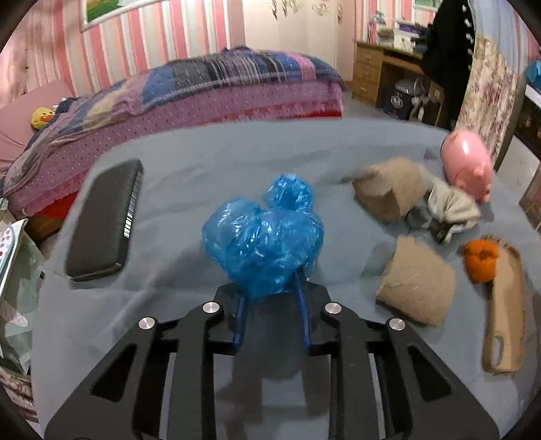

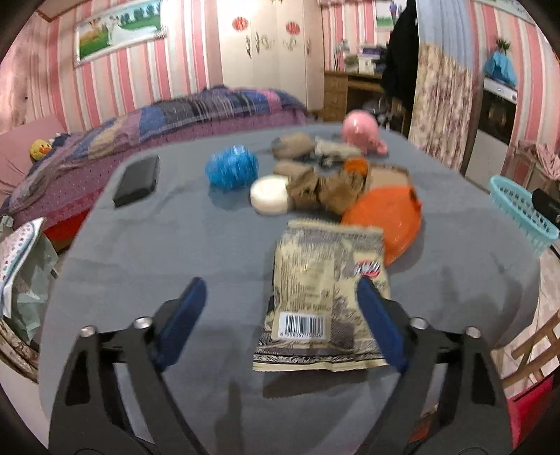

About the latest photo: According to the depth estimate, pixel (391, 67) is 133.7 centimeters from the camera.
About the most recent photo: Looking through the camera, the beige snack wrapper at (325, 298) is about 13.6 centimeters away.
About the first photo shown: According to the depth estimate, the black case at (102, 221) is 16.1 centimeters from the camera.
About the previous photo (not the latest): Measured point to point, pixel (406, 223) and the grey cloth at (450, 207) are 5.1 centimeters apart.
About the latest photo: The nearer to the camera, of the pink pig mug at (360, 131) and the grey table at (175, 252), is the grey table.
